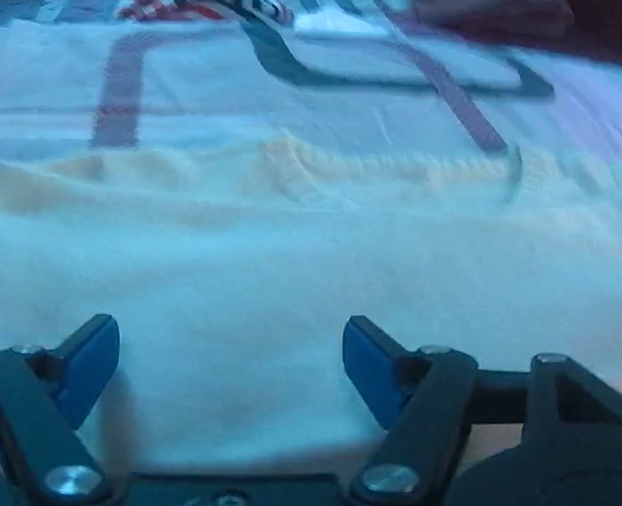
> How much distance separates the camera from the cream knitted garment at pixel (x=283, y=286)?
20.6 cm from the camera.
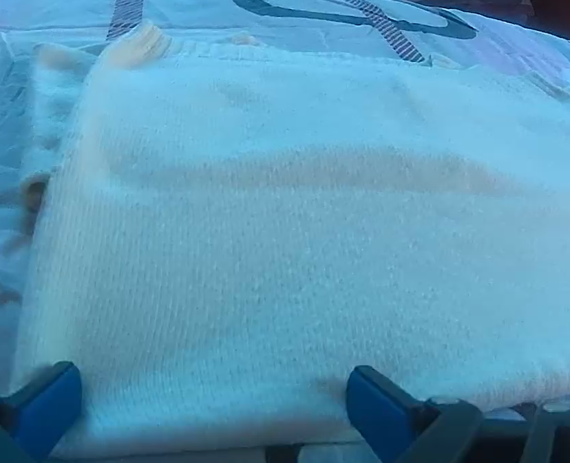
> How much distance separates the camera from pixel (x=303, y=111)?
27.5 cm from the camera.
